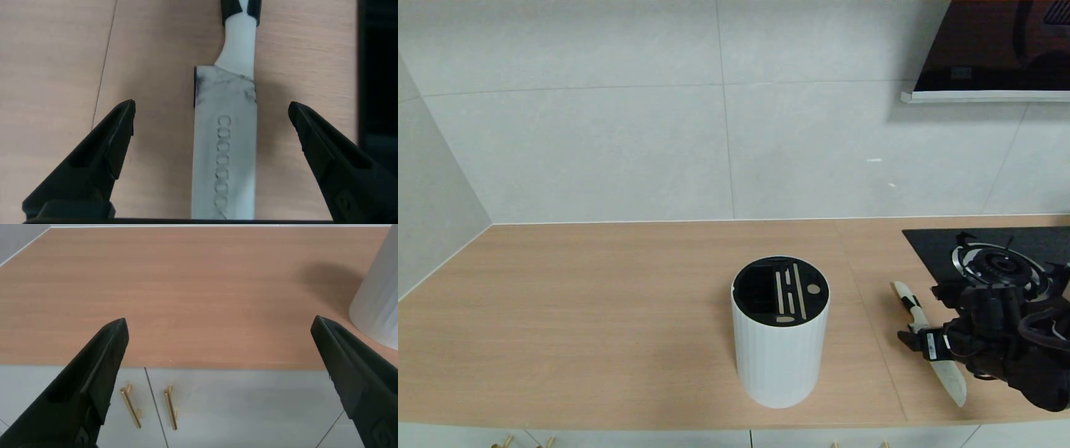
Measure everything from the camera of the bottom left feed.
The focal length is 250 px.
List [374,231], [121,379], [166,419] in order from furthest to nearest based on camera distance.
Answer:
1. [374,231]
2. [166,419]
3. [121,379]

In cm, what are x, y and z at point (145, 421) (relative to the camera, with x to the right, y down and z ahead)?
(-12.5, 20.2, 57.6)

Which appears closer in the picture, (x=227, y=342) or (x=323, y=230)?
(x=227, y=342)

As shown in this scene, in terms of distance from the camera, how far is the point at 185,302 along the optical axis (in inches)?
20.56

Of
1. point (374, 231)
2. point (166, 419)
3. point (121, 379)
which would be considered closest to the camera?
point (121, 379)

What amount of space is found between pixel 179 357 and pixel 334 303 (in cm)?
34.7

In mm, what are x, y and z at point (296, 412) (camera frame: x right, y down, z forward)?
(210, 164, 521)

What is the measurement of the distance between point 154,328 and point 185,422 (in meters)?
0.25

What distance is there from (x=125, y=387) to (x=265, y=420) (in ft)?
1.05

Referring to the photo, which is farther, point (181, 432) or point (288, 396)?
point (181, 432)

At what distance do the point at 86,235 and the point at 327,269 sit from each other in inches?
29.22

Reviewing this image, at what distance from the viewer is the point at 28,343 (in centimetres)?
45.4

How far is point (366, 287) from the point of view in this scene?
0.40m

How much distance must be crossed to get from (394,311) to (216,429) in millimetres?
440

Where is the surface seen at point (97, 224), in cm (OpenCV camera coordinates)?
(-35.2, -38.7, 85.0)

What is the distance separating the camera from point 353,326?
0.44 m

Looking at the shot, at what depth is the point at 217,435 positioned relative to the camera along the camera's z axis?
0.63 m

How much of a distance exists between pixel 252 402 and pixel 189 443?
0.29 m

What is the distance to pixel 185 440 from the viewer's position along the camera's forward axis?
0.66m

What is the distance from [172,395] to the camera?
18.61 inches

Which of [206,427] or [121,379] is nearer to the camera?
[121,379]

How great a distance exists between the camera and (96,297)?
548 mm

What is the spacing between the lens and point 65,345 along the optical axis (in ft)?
1.46
